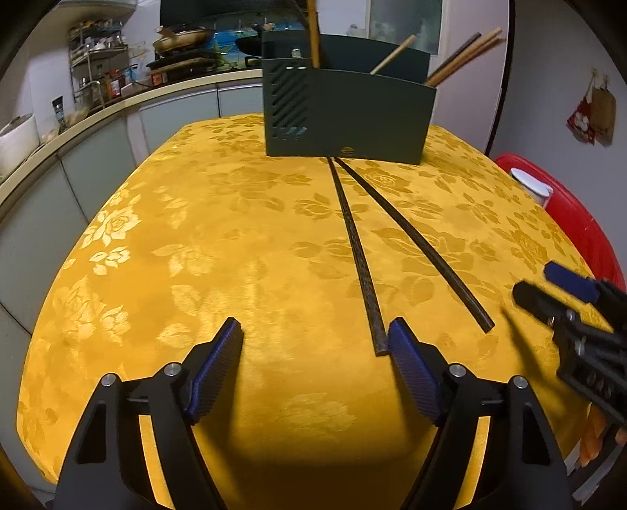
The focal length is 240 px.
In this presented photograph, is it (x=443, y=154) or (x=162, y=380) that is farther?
(x=443, y=154)

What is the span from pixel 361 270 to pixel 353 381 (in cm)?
7.3

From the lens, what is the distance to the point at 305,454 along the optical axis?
8.1cm

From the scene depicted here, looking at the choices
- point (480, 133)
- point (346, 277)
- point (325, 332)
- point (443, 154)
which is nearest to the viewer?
point (325, 332)

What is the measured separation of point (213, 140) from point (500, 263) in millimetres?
425

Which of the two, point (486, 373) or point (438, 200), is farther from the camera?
point (438, 200)

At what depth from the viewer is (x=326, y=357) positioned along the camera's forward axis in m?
0.115

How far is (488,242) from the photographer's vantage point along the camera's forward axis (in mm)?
185

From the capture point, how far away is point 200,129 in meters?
0.402

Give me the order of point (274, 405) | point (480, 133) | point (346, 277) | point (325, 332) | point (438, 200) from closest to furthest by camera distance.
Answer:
point (274, 405) → point (325, 332) → point (346, 277) → point (438, 200) → point (480, 133)

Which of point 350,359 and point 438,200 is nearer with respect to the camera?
point 350,359

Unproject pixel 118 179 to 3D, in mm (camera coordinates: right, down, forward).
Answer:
(-797, -331, 712)

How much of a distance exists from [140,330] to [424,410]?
15.3 cm

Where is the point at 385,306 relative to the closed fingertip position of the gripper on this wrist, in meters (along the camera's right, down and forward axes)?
(0.043, -0.008, 0.007)

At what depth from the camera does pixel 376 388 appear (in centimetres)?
10.4

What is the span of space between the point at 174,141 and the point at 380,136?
36.6cm

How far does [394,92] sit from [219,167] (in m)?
0.226

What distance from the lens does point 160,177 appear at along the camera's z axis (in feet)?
0.826

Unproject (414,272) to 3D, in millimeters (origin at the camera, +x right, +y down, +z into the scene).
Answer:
(70, 8, 156)

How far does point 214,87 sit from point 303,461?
1046mm

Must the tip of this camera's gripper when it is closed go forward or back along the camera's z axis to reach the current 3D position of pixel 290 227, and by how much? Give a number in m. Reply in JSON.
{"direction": "forward", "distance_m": 0.054}

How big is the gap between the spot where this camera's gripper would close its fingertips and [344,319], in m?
0.018

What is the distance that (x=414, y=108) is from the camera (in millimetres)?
230

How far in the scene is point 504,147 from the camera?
1452 millimetres

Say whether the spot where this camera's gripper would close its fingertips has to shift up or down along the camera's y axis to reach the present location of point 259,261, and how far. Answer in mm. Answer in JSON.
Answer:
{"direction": "up", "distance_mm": 34}

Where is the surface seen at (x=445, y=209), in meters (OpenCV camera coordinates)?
(0.135, -0.052, 0.217)

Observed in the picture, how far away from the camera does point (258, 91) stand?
750mm
